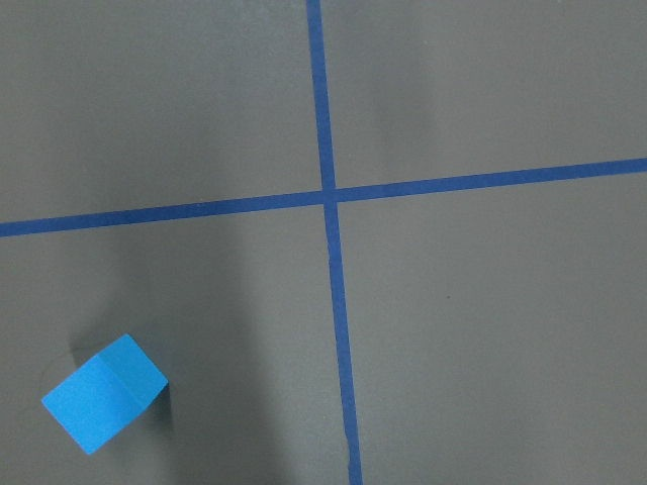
1.2 inches of clearance, enough for the blue block located at <104, 394>? True or false? False.
